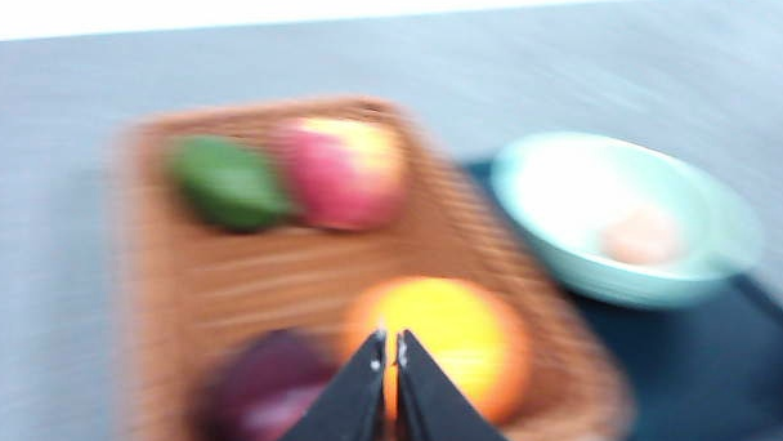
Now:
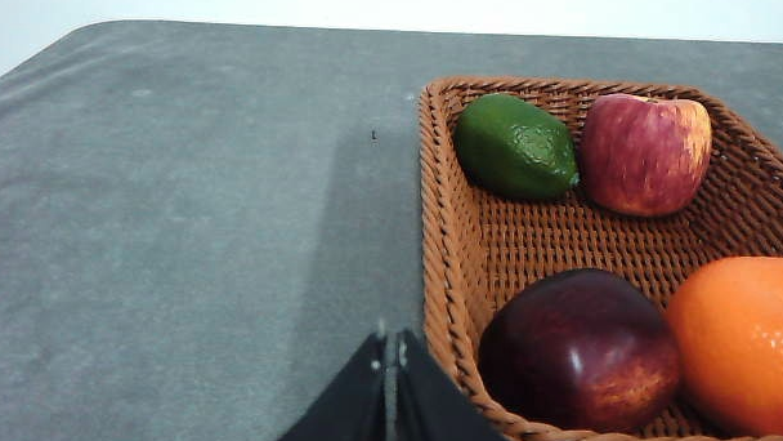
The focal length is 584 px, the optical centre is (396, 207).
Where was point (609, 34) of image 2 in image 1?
[330, 8]
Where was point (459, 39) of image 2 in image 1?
[180, 29]
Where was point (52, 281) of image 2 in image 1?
out of view
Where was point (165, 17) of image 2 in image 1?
out of view
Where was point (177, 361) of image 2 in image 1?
out of view
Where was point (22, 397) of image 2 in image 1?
out of view
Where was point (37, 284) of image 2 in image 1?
out of view
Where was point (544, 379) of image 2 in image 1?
out of view
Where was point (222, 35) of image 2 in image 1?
out of view
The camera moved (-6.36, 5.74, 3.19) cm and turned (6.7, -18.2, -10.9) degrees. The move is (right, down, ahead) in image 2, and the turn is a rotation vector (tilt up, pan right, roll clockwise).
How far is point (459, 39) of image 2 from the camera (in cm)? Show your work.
Same point in image 1: (180, 29)
Lens distortion: small
Corrected for the turn = (180, 29) rotated by (-6.7, 18.2, 10.9) degrees = (405, 91)
Parallax in x = 405 - 459 = -54 px
Pixels from centre = 405 - 396 = 9 px
Depth = (focal length * move right - pixels from centre * move ahead) / parallax = (584 * (-6.36) - 9 * 3.19) / (-54) = (-3714.24 - 28.71) / (-54) = -3742.95 / (-54) = 69.3 cm
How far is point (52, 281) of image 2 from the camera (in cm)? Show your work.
Same point in image 1: out of view, so can't triangulate
Depth by eye ≈ 31.2 cm
